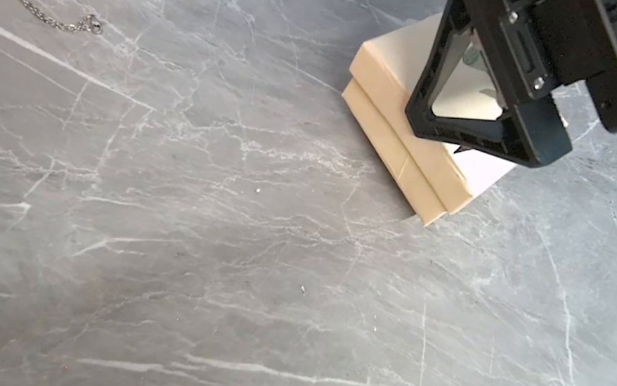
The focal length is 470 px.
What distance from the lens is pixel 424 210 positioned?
25.0 centimetres

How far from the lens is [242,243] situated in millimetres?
234

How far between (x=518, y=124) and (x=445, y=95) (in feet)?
0.232

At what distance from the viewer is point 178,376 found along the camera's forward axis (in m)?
0.205

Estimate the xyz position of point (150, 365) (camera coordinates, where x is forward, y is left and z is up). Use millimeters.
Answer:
(204, 64, -67)

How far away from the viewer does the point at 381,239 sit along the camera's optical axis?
0.254 m

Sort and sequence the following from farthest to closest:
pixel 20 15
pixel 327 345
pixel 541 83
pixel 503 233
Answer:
1. pixel 503 233
2. pixel 20 15
3. pixel 327 345
4. pixel 541 83

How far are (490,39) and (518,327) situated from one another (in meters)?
0.168

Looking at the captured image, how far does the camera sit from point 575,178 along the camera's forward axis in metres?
0.310

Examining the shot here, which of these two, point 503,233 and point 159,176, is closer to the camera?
point 159,176

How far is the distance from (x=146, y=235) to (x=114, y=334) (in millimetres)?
42

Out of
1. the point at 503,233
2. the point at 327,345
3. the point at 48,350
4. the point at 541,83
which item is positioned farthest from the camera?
the point at 503,233

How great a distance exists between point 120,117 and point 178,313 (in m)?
0.095

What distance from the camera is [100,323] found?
20.6cm

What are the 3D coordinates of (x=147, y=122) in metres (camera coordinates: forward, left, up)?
(0.246, 0.078, 0.032)

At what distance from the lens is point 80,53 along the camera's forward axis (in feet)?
0.827

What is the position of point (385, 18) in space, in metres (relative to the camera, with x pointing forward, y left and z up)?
(0.321, -0.054, 0.111)

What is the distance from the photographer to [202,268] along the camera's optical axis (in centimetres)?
22.5

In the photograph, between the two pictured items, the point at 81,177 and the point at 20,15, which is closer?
the point at 81,177

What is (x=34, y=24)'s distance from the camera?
0.827 feet

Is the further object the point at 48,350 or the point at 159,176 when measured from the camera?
the point at 159,176

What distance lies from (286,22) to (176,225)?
0.138 m

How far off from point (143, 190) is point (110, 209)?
0.016 metres
